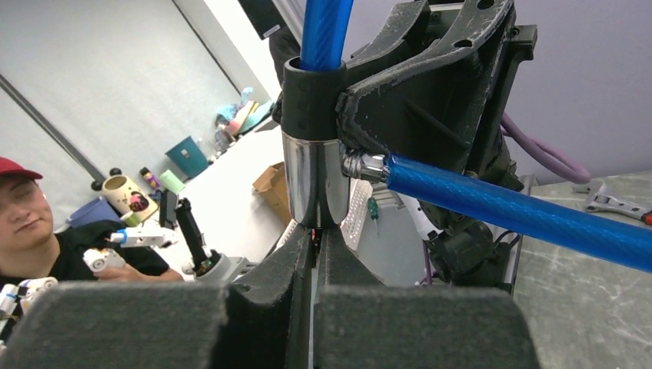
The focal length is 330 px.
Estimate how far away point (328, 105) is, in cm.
10.6
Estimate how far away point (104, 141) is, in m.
2.555
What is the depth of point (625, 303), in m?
0.410
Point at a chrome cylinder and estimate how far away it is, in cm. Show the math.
Position in the image: (317, 182)
Endpoints: (287, 182), (344, 176)
Span in pixels = sqrt((344 - 287)^2 + (182 - 176)^2) = 57 px
Actual span ≈ 2.1 cm
Depth = focal length * actual span / span in pixels = 330 * 2.1 / 57 = 12.2 cm
